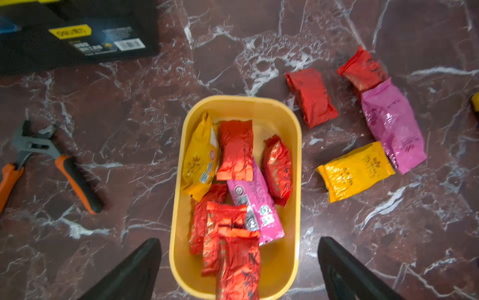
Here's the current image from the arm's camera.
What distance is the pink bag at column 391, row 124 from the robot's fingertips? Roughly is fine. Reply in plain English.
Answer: Looks like 30 cm.
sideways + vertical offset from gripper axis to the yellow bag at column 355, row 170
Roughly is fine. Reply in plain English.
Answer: It's 18 cm to the right and 5 cm down.
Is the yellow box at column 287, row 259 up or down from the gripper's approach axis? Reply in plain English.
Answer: For pointing at the yellow box at column 287, row 259, the required vertical shift in the tool frame is down.
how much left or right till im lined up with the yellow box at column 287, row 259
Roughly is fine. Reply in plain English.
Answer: About 7 cm to the right.
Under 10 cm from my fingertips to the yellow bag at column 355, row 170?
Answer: no
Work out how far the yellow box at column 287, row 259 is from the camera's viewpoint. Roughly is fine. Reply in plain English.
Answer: I'd say 23 cm.
